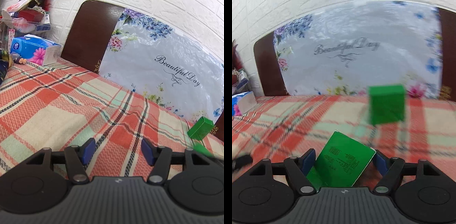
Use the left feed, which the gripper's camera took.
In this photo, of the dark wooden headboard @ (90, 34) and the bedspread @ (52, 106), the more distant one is the dark wooden headboard.
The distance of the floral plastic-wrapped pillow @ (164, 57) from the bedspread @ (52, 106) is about 329 mm.
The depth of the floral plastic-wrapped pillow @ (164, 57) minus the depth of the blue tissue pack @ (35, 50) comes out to 81 mm.
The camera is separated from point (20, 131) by 121 mm.
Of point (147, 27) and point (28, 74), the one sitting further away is point (147, 27).
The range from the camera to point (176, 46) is 312 mm.
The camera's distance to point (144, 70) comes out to 369 mm.
